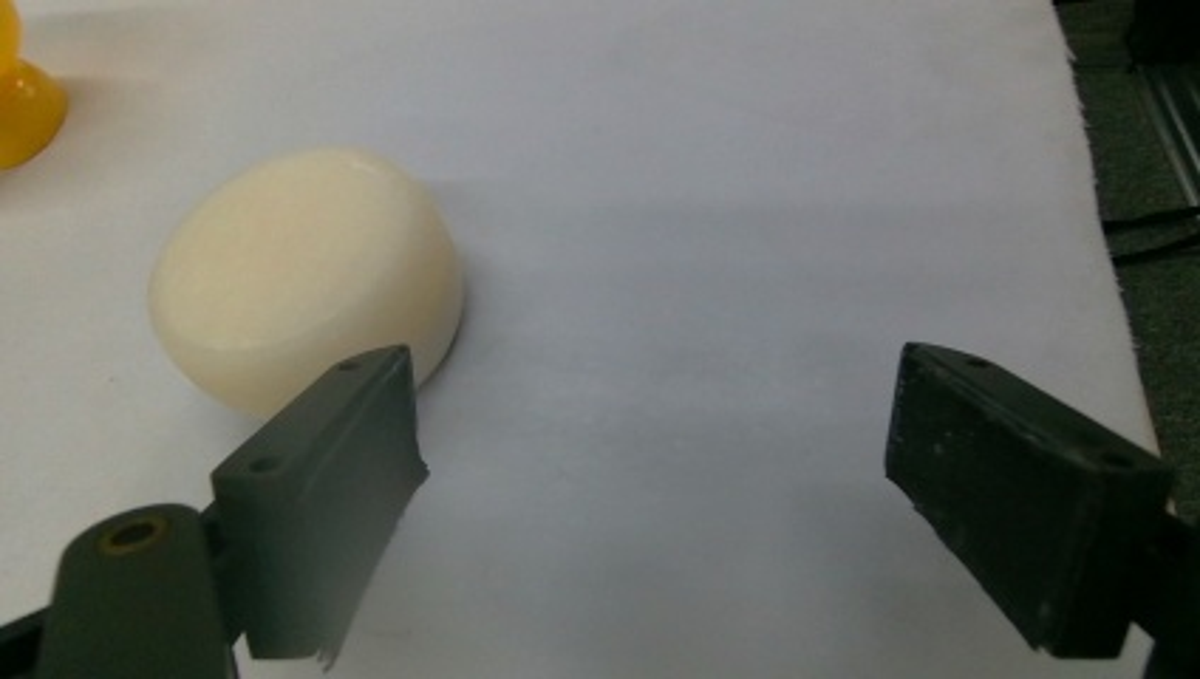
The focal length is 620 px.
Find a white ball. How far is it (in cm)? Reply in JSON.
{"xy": [307, 275], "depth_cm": 12.9}
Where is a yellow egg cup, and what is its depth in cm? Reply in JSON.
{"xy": [32, 91], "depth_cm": 22.9}
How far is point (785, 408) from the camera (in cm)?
13.6
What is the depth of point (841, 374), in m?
0.138
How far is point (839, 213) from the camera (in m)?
0.161
